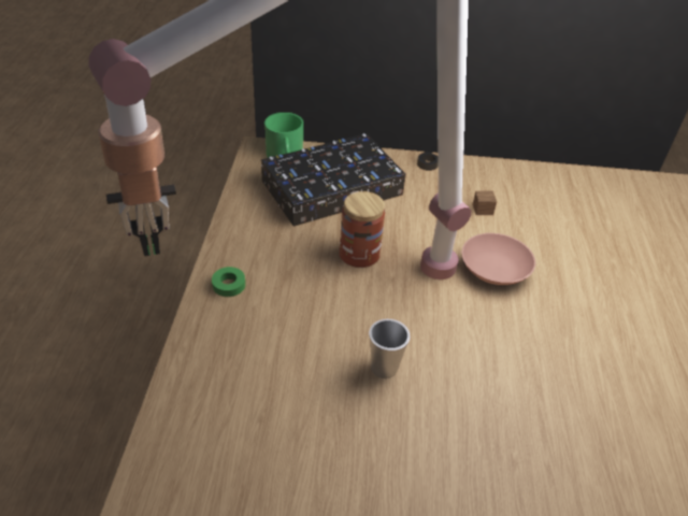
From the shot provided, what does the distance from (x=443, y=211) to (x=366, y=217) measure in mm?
140

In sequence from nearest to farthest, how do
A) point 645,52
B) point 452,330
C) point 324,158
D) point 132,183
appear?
1. point 132,183
2. point 452,330
3. point 324,158
4. point 645,52

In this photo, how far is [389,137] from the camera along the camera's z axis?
1807 millimetres

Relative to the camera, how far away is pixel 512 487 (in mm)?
968

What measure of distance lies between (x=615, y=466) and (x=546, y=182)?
0.72 m

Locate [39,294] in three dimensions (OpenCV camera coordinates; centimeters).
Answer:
(-98.3, 11.6, 205.8)

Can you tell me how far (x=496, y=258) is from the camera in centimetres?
132.6

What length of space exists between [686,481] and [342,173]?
33.09 inches

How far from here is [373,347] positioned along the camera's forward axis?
1.05 metres

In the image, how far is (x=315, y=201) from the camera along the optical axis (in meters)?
1.35

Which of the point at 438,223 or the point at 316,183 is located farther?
the point at 316,183

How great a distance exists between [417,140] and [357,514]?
1134 mm

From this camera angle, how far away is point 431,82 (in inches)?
66.40

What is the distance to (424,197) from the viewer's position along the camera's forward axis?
1.47 meters

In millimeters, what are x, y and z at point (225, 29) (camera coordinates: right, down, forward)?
(-134, -258, 732)

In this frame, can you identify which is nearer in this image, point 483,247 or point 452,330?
point 452,330

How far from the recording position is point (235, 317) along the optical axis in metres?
1.18
